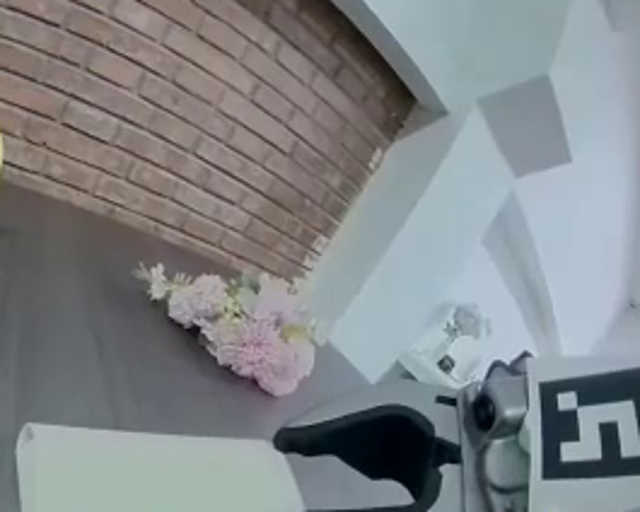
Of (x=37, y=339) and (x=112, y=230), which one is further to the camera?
(x=112, y=230)

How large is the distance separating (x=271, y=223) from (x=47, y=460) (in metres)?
0.95

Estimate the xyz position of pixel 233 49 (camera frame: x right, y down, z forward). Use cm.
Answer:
(-15.5, -46.4, 79.4)

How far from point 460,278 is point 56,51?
67.72 inches

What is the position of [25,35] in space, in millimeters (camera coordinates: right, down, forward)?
(-480, -460, 511)

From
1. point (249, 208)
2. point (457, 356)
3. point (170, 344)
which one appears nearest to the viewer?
point (170, 344)

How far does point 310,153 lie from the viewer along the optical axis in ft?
3.38

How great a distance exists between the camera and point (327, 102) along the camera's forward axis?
3.283 ft

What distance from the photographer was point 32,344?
187 millimetres

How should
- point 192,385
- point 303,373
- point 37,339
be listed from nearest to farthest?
point 37,339 → point 192,385 → point 303,373

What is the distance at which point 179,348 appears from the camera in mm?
324

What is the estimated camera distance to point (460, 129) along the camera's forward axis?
1079mm

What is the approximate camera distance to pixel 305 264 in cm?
117.7

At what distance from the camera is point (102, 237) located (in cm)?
48.4

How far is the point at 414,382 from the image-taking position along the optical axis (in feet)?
0.77

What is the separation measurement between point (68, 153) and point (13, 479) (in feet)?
2.39

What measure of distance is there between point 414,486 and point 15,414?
243mm

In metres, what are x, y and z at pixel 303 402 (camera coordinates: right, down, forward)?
(-0.011, 0.162, 0.403)

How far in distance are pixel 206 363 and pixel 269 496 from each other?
18.1 centimetres

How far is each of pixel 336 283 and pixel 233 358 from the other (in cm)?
79.4

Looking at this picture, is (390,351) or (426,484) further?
(390,351)

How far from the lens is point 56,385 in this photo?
172mm

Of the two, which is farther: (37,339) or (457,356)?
(457,356)
